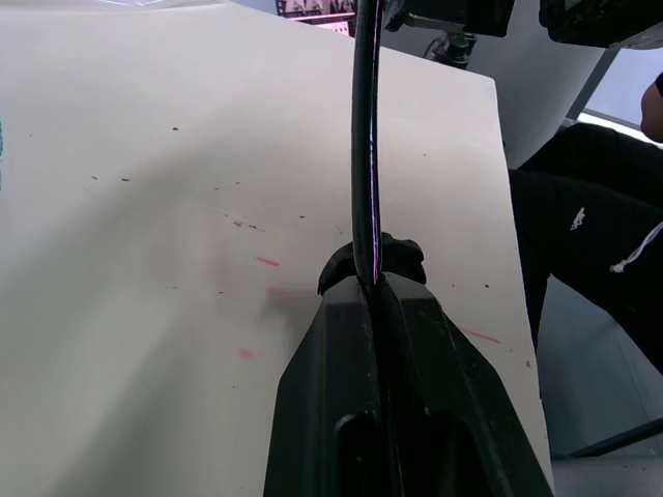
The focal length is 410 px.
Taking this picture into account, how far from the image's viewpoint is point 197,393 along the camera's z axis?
13.6 cm

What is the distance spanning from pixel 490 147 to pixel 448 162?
74 mm

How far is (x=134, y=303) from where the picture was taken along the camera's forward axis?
16.0 centimetres

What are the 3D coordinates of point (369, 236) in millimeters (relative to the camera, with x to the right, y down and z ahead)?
(8, -2, 92)

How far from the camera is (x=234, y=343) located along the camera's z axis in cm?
15.5

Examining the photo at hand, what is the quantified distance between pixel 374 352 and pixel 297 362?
13 millimetres

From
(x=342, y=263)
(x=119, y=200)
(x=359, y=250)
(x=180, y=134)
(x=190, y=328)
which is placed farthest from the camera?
(x=180, y=134)

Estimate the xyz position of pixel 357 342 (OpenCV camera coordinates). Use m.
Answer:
(0.004, 0.015, 0.066)

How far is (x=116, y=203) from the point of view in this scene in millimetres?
204

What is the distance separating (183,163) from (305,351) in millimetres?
205

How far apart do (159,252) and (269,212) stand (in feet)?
0.21

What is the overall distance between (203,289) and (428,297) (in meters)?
0.12

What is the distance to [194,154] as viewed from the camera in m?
0.25

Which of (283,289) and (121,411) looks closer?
(121,411)

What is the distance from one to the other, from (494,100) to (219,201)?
1.456 feet

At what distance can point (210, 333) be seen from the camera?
0.16 m

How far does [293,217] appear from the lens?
8.93 inches

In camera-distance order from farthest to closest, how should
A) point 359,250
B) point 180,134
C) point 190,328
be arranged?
point 180,134
point 190,328
point 359,250

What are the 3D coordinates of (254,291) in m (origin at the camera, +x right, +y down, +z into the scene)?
(-0.034, 0.020, 0.179)

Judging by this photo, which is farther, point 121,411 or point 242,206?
point 242,206

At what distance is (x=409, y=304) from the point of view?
7.3cm

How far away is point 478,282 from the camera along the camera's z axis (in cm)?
22.1
